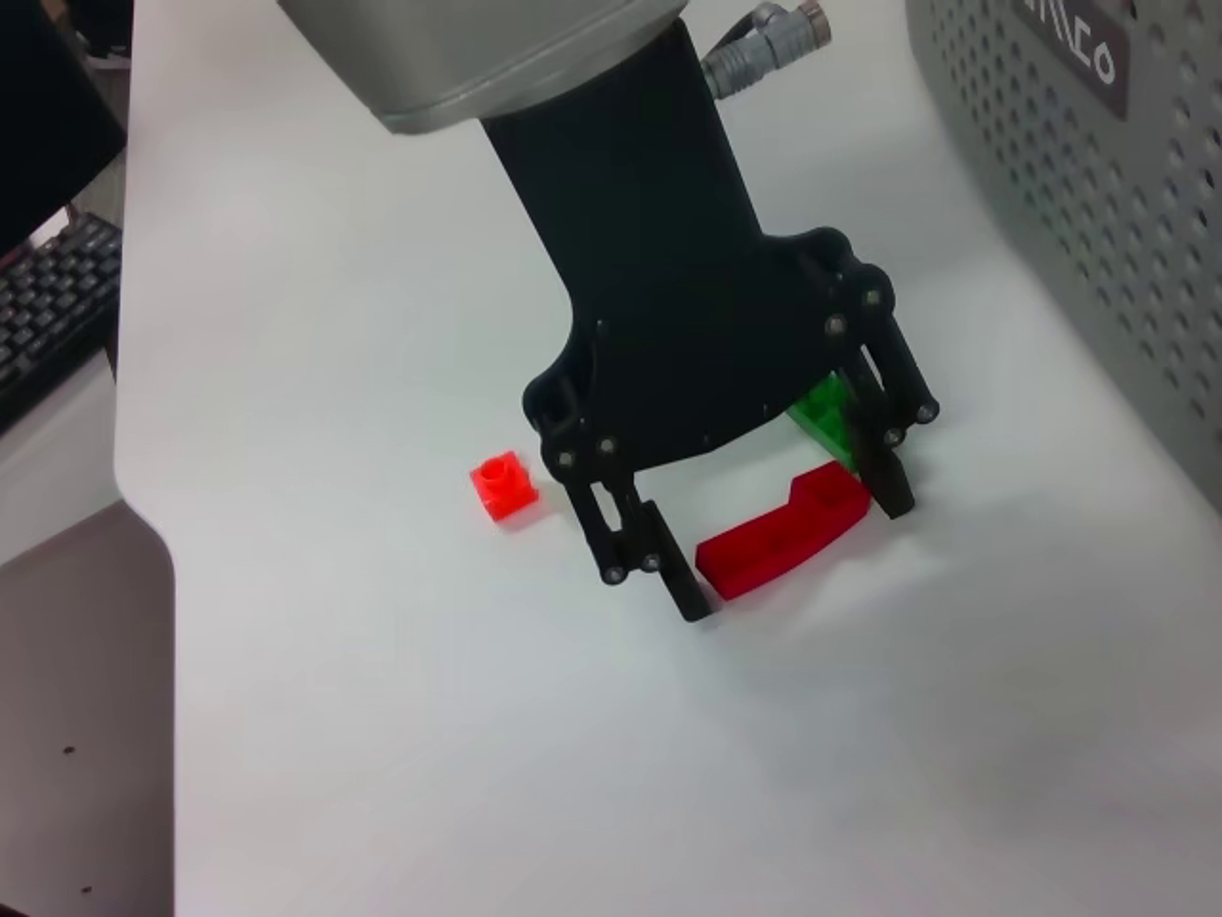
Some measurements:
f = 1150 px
Splitting the image down the middle and listing items per half, on which half's list, right or left, does the keyboard near (x=62, y=291) appear? Format: JSON
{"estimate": "left"}
Should I advise someone starting from the small red block near (x=506, y=491) to search to the right in the image for the red curved block near (x=760, y=549)? Format: JSON
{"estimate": "yes"}
If one arm comes in from the left edge of the photo and another from the right, which arm is farther from the keyboard near (x=62, y=291), right or left? Format: JSON
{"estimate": "right"}
Which horizontal direction in the image must a gripper holding the green block near (x=816, y=411) go to deliver it to the small red block near (x=506, y=491), left or right? Format: JSON
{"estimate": "left"}
